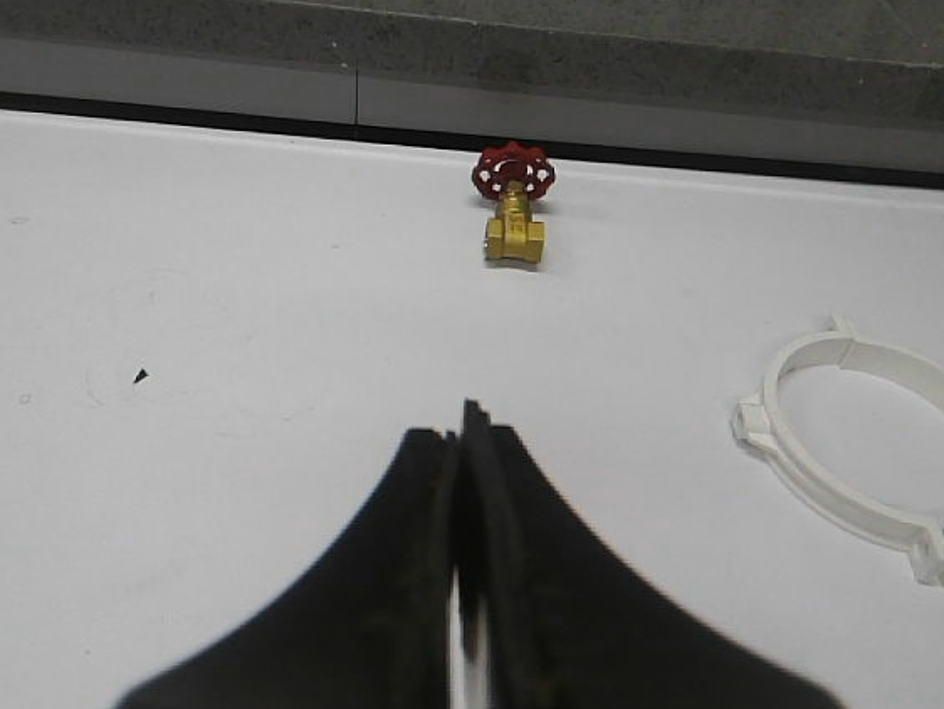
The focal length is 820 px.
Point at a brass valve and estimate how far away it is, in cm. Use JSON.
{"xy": [513, 173], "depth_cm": 51.4}
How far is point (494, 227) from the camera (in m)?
0.485
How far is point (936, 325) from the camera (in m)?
0.488
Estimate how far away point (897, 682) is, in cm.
32.6
